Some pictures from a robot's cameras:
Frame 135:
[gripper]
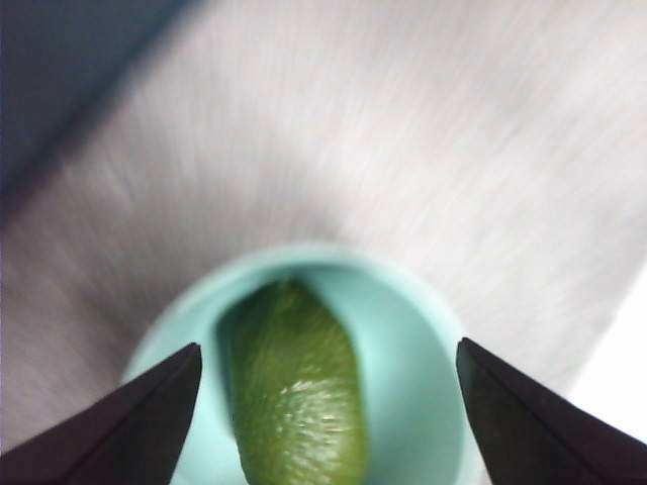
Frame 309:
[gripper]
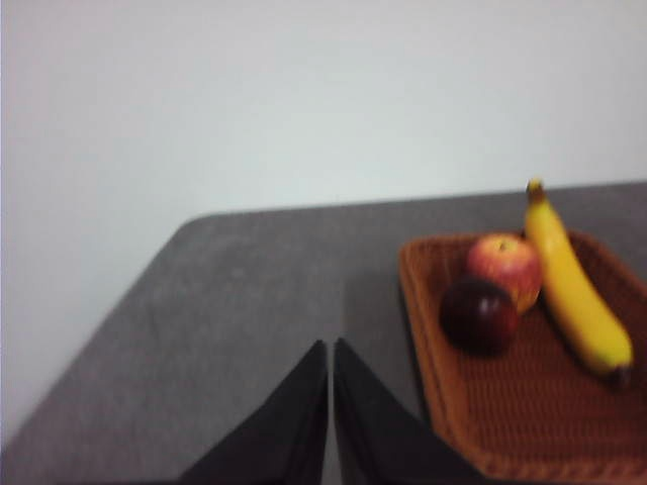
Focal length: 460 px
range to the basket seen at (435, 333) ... 14 inches
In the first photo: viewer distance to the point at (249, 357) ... 6 inches
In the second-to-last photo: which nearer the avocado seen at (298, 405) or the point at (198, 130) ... the avocado seen at (298, 405)
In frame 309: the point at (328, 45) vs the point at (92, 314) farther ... the point at (92, 314)
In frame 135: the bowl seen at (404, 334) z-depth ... 7 inches
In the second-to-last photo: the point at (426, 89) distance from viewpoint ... 9 inches
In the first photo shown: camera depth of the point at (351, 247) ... 9 inches
